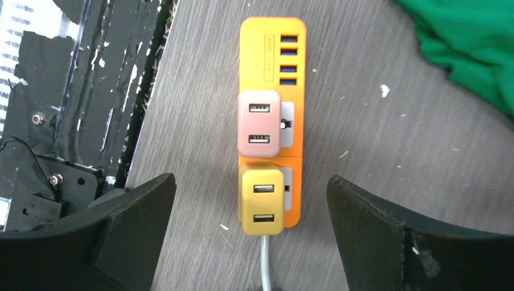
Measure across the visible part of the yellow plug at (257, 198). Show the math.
Physical size ≈ 2.8 cm
Endpoints: (238, 198), (284, 198)
Size in the image = 284 − 238 = 46 px
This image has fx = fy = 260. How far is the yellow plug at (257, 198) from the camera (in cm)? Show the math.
Distance from the camera = focal length × physical size / size in the image = 260 × 2.8 / 46 = 15.8 cm
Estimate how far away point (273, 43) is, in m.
0.191
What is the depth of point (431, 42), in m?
0.203
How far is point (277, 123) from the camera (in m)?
0.152
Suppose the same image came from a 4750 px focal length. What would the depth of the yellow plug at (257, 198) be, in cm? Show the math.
Distance from the camera = focal length × physical size / size in the image = 4750 × 2.8 / 46 = 289.1 cm
